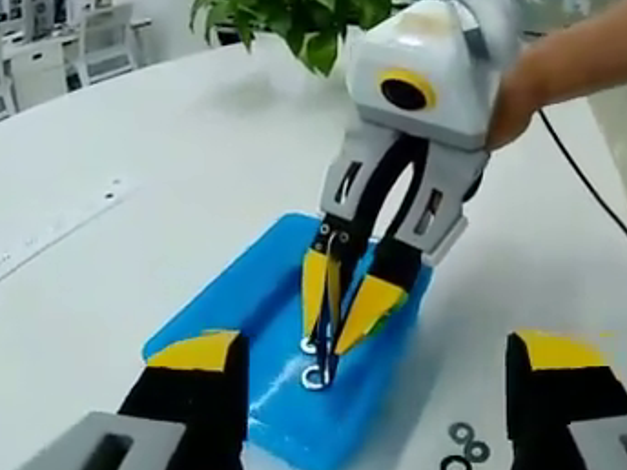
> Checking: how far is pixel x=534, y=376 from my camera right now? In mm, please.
79
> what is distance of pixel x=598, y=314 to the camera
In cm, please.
25.6
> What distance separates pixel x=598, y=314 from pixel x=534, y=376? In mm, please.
256
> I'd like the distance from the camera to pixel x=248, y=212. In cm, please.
40.0
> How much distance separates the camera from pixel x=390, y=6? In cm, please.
58.5
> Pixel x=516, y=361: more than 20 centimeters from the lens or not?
No.
